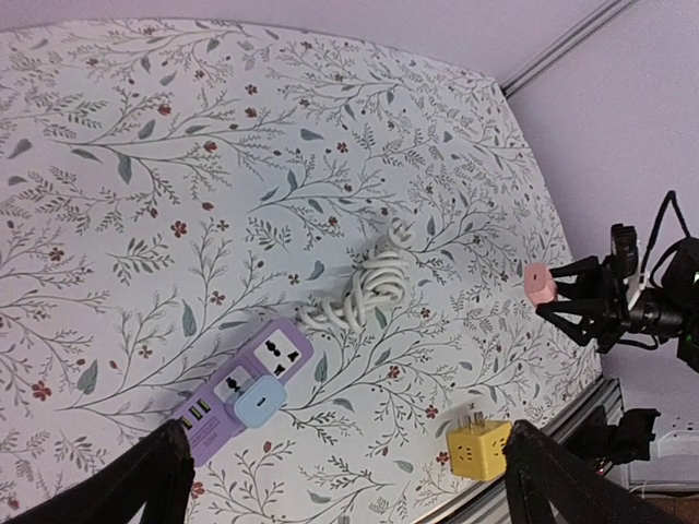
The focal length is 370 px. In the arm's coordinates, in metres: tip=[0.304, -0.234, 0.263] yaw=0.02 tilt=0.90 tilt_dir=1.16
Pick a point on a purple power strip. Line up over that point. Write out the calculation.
Purple power strip: at (244, 392)
Spot straight below the gripper: (216, 404)
Error right in the picture ≈ 0.015 m
Error up in the picture ≈ 0.013 m
Picture right, in the arm's axes = (cos(yaw), sin(yaw)) = (cos(0.02), sin(0.02)) = (1.000, 0.020)
Picture up, in the arm's axes = (-sin(yaw), cos(yaw)) = (-0.020, 1.000)
Move = error right * picture right + error up * picture up = 0.015 * (1.000, 0.020) + 0.013 * (-0.020, 1.000) = (0.015, 0.013) m
Goal = tip + move = (0.304, -0.234) + (0.015, 0.013) = (0.319, -0.221) m
Length of the move = sqrt(0.015^2 + 0.013^2) = 0.01985 m
Already lined up (within 0.02 m)? 0.01985 < 0.02, so yes
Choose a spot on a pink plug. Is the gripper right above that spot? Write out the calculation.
Pink plug: at (540, 284)
Spot straight below the gripper: (216, 404)
Error right in the picture ≈ 0.291 m
Error up in the picture ≈ 0.116 m
Picture right, in the arm's axes = (cos(yaw), sin(yaw)) = (cos(0.02), sin(0.02)) = (1.000, 0.020)
Picture up, in the arm's axes = (-sin(yaw), cos(yaw)) = (-0.020, 1.000)
Move = error right * picture right + error up * picture up = 0.291 * (1.000, 0.020) + 0.116 * (-0.020, 1.000) = (0.289, 0.122) m
Goal = tip + move = (0.304, -0.234) + (0.289, 0.122) = (0.593, -0.112) m
Length of the move = sqrt(0.289^2 + 0.122^2) = 0.314 m
Lined up (within 0.02 m)? 0.314 >= 0.02, so no
